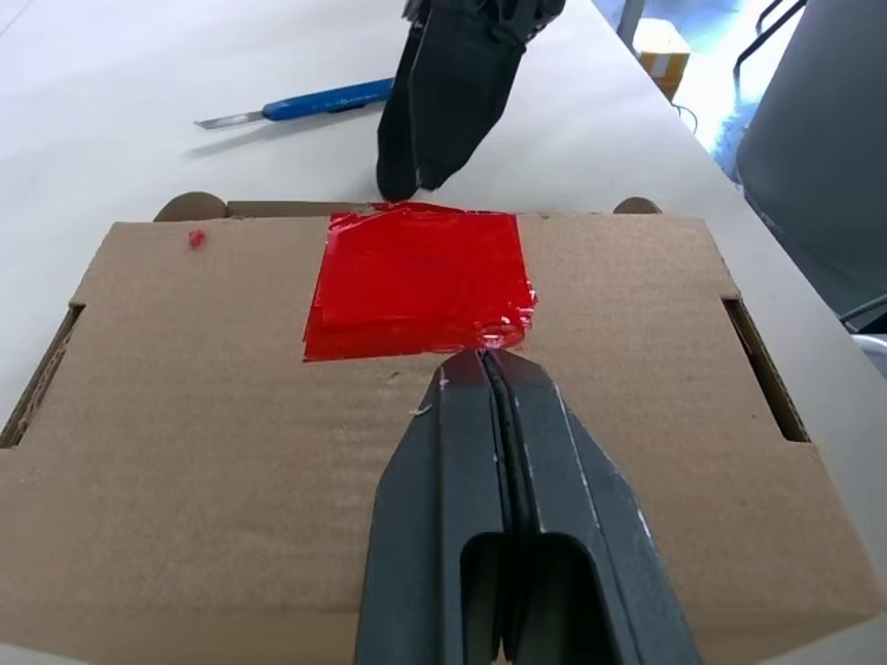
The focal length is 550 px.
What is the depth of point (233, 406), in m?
0.104
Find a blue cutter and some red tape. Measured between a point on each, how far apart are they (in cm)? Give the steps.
Blue cutter: pixel (294, 105), depth ≈ 26.0 cm
Red tape: pixel (419, 281), depth ≈ 12.4 cm
Difference in the image plane ≈ 11.7 cm
Depth difference = 26.0 - 12.4 = 13.6 cm
Straight-line distance = √(difference in the image plane² + depth difference²) = √(11.7² + 13.6²) = 17.9 cm
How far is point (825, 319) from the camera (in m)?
0.189
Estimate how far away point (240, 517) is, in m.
0.090
